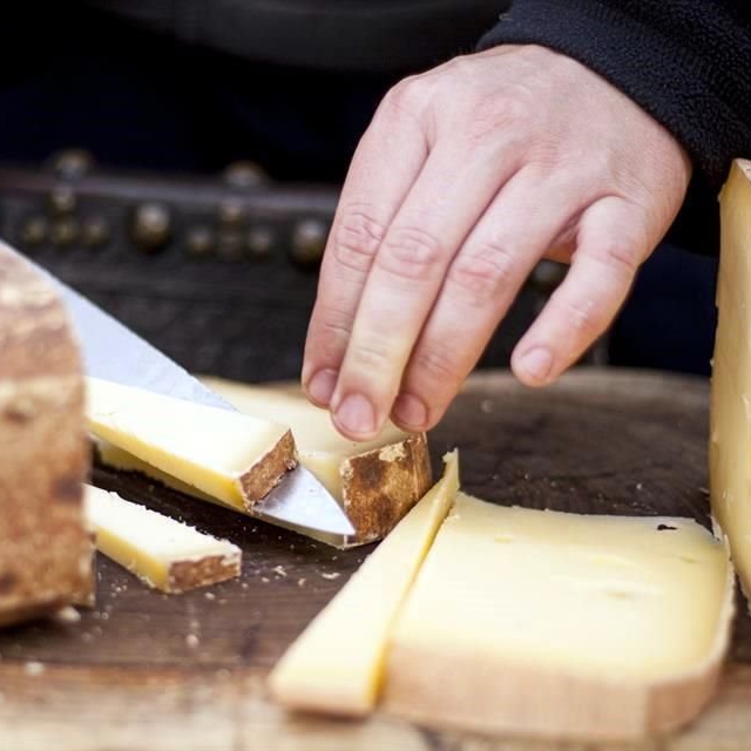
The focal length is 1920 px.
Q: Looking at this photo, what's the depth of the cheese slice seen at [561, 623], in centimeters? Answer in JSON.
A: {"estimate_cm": 55.8}
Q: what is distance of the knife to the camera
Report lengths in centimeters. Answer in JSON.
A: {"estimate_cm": 70.4}
